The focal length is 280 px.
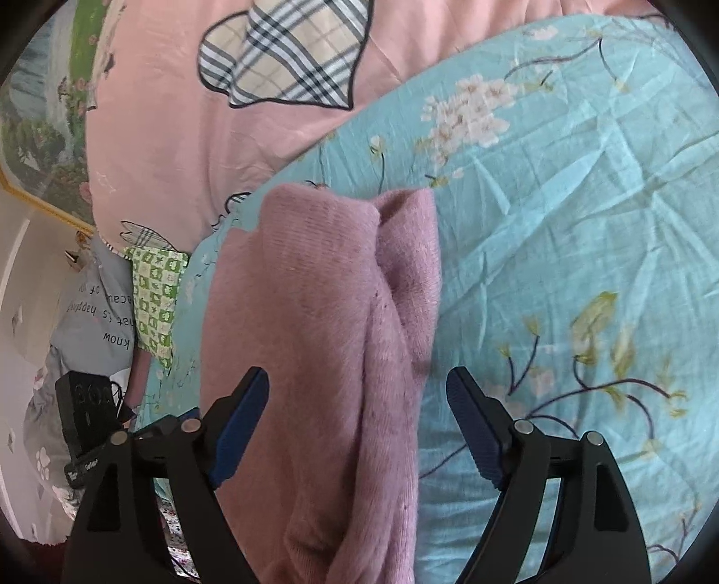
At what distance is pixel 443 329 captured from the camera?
0.129 m

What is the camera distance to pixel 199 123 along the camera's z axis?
236 millimetres

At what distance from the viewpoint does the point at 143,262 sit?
1.931 feet

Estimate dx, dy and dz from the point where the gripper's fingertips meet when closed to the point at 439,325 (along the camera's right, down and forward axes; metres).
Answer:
(0.039, -0.024, 0.002)

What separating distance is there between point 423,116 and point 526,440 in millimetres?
194

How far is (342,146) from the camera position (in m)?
0.215

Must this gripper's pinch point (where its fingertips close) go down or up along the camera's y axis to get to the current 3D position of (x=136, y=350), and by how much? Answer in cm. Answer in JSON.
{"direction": "down", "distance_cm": 13.3}

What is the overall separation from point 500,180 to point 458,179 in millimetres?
26

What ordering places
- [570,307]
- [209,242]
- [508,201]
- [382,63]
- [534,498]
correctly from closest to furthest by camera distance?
[534,498]
[570,307]
[508,201]
[382,63]
[209,242]

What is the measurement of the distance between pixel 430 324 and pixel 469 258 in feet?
0.121

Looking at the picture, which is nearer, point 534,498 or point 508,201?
point 534,498

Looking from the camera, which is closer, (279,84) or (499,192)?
(499,192)

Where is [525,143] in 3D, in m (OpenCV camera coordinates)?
(0.086, -0.079, 0.105)

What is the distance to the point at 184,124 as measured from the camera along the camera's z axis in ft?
0.761

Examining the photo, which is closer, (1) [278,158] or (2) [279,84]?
(2) [279,84]

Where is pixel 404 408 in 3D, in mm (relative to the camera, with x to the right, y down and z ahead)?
(20, 47, 111)

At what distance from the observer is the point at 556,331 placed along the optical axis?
3.47 inches

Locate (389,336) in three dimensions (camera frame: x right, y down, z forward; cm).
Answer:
(1.4, 1.6, 11.7)

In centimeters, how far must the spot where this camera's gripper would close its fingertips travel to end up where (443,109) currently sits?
17.4

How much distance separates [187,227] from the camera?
0.469 metres

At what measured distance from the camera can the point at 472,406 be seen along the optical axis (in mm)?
82

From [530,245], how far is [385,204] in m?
0.077

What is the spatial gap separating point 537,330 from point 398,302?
65 millimetres

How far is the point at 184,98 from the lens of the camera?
0.197 m

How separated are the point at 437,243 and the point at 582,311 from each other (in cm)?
7.5

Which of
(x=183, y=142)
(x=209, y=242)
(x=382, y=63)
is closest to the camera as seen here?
(x=382, y=63)

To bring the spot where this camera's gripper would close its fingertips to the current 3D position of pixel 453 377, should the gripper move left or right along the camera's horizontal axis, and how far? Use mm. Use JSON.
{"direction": "right", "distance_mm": 36}
